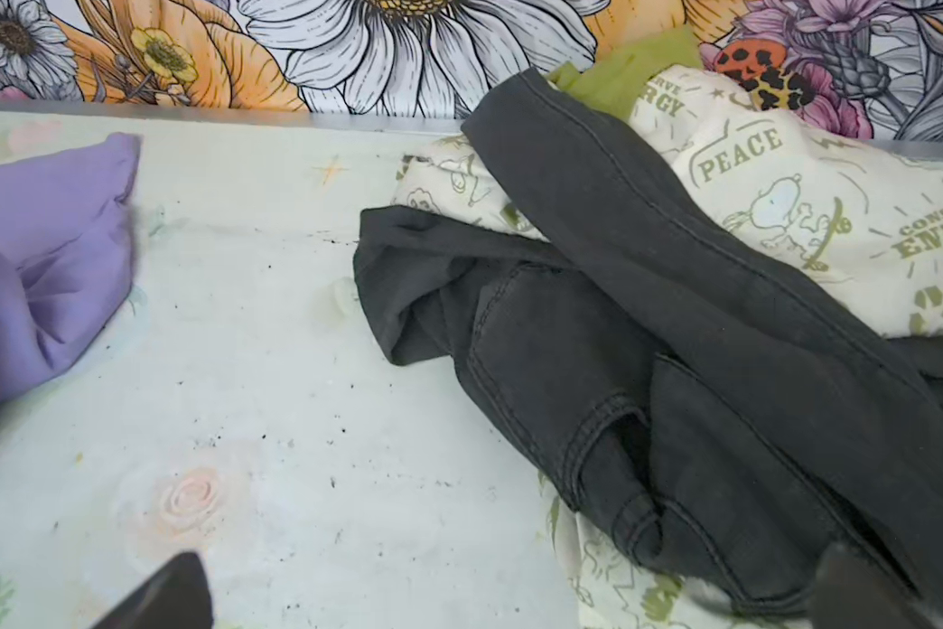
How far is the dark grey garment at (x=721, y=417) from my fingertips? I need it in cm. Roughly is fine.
About 17 cm
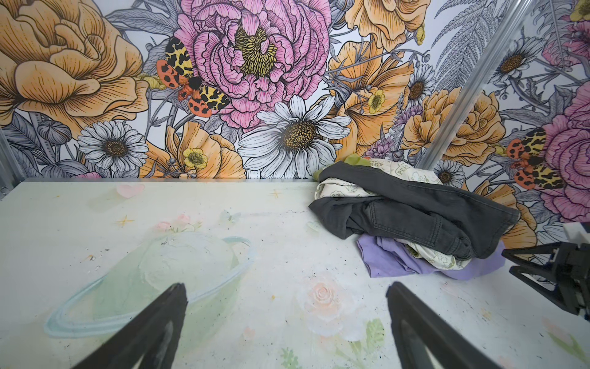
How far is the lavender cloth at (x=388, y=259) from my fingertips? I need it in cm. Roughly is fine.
About 43 cm
